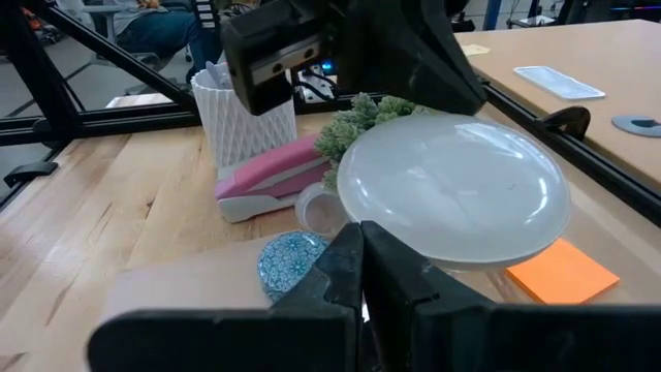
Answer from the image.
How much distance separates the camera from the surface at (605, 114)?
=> Roughly 54.4 centimetres.
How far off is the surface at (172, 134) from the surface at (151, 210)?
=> About 19.5 centimetres, straight-line.
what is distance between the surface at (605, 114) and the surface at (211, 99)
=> That's roughly 60.8 centimetres.
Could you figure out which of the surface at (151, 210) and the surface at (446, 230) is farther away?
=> The surface at (151, 210) is more distant.
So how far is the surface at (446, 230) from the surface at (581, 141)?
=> Around 49.2 centimetres.
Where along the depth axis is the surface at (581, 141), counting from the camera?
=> Depth: 49.1 centimetres.
